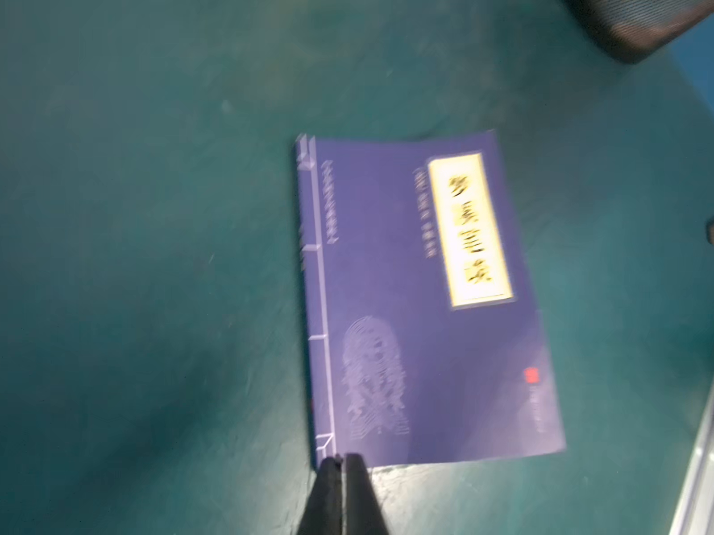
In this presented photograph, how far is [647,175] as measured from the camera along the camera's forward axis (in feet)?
1.043

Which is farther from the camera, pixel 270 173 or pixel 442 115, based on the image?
pixel 442 115

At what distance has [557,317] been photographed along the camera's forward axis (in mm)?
235

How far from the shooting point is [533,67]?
0.279 m

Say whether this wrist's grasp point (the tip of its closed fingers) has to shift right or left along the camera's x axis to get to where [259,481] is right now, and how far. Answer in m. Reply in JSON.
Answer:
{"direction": "left", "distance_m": 0.045}

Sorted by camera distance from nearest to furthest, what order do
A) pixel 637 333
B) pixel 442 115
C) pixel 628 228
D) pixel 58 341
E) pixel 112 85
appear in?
pixel 58 341, pixel 112 85, pixel 442 115, pixel 637 333, pixel 628 228

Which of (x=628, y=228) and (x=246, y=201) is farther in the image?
(x=628, y=228)

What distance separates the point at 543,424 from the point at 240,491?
0.526ft

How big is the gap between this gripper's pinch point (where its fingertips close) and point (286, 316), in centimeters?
8.0

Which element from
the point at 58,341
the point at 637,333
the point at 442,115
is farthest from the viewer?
the point at 637,333

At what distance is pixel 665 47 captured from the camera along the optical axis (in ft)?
1.251

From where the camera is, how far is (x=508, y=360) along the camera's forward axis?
17.0 cm

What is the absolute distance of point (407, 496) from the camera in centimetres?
16.7

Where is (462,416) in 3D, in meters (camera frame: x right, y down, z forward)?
(0.057, 0.076, 0.162)

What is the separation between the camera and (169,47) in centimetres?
16.4

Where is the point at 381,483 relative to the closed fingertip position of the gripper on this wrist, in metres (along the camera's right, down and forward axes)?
(0.016, 0.058, 0.069)

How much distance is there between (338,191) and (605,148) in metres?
0.285

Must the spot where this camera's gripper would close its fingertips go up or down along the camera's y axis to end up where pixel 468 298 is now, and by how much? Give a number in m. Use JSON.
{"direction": "up", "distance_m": 0.036}

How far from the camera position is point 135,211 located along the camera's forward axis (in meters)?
0.144

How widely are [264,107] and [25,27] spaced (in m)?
0.112

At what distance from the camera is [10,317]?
0.120m

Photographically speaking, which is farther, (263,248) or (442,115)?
(442,115)

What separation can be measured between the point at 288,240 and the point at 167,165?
7.1 cm

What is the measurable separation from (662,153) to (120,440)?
51.4 cm

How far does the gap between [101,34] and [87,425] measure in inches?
7.07

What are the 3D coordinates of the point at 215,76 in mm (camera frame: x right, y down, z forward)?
(-81, -101, 170)

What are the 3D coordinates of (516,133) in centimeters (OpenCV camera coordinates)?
(13.1, -10.4, 25.5)
